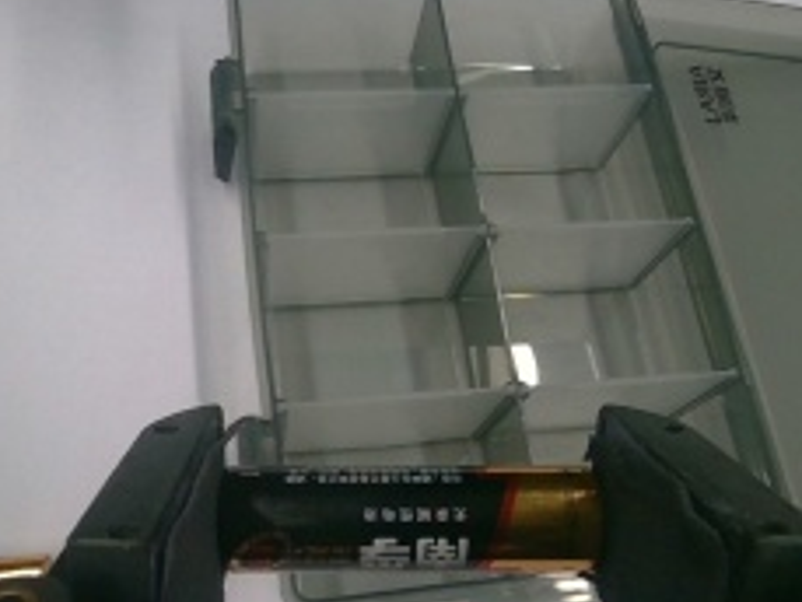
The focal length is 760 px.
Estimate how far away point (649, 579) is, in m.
0.077
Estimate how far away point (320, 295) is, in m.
0.240
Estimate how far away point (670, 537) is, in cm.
7.3
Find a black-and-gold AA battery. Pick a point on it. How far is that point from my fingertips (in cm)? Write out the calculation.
Where the fingertips would meet: at (402, 457), depth ≈ 11.2 cm
Black-and-gold AA battery: at (499, 519), depth ≈ 8.4 cm
Forward = object depth - fingertip depth = 8.4 - 11.2 = -2.8 cm
Right of the fingertips ≈ 0.8 cm
Down from the fingertips ≈ 0.5 cm
Total distance = sqrt(forward^2 + right^2 + down^2) = sqrt((-2.8)^2 + 0.8^2 + 0.5^2) = 3.0 cm
